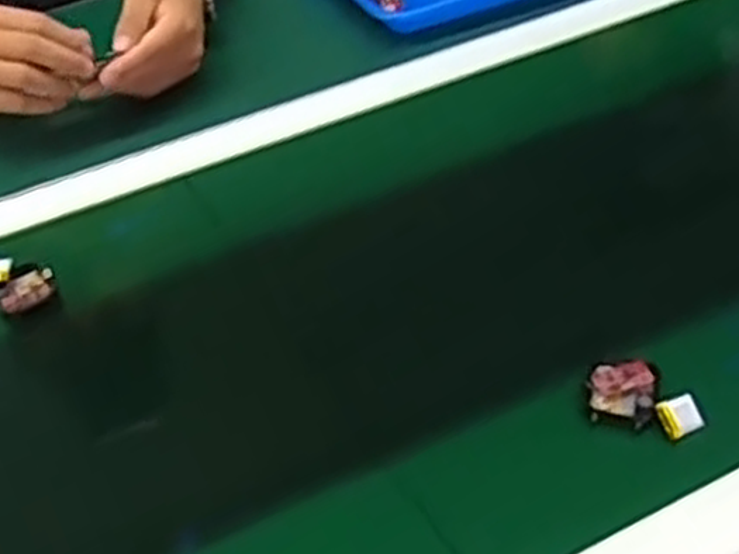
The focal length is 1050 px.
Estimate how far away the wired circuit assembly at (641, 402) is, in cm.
55.8
